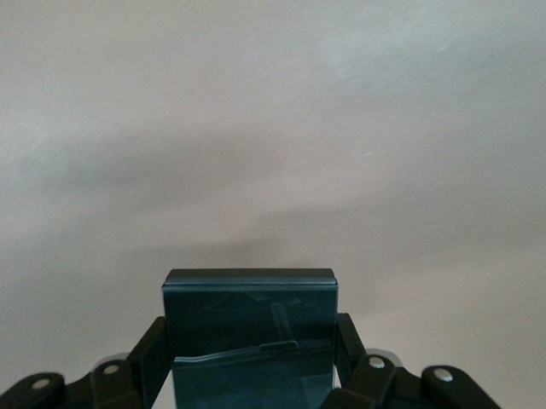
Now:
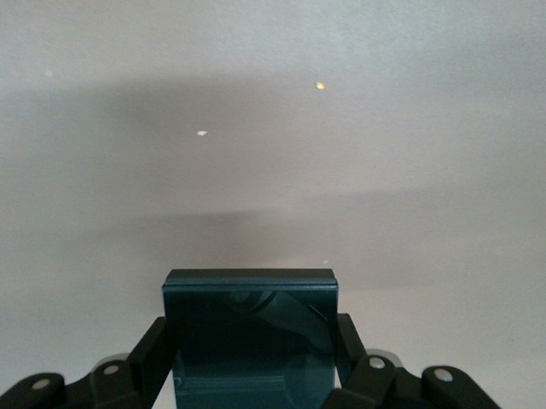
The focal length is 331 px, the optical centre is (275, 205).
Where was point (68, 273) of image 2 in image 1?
[424, 272]
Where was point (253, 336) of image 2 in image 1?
moved
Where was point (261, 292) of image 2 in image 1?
moved
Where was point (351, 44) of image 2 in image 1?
out of view
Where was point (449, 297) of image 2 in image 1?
out of view
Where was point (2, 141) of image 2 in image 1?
[396, 130]
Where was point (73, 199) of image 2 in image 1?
[450, 185]
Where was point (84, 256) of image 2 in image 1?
[445, 249]
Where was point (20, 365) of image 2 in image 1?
hidden
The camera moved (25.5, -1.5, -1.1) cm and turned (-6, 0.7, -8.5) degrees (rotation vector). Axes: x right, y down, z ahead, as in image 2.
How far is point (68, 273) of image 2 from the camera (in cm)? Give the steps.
Same point in image 1: (424, 272)
Lens distortion: small
Without the rotation = (424, 272) rotated by (6, -0.7, 8.5) degrees = (408, 257)
Parallax in x = 408 − 68 = 340 px
Pixels from centre = 408 − 275 = 133 px
Depth = (focal length × move right − pixels from centre × move ahead) ÷ parallax = (331 × 25.5 − 133 × (-1.1)) ÷ 340 = (8440.5 − (-146.3)) ÷ 340 = 8586.8 ÷ 340 = 25.3 cm
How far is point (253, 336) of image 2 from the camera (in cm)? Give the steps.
Same point in image 1: it moved, so can't triangulate
Depth by eye ≈ 13.5 cm
